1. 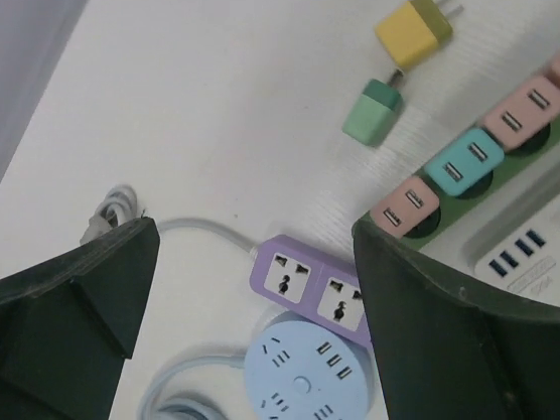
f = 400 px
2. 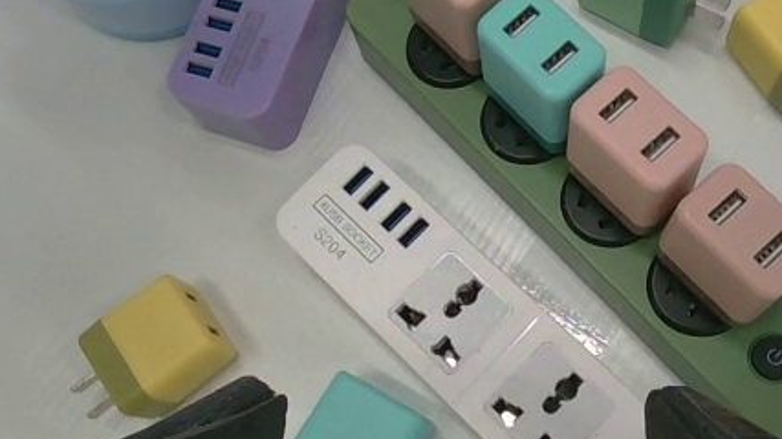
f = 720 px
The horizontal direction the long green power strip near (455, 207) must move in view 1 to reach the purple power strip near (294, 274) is left.
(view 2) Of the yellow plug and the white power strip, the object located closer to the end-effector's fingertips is the white power strip.
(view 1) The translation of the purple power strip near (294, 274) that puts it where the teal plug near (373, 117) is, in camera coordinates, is 5.6 cm right, 12.4 cm up and 3.3 cm back.
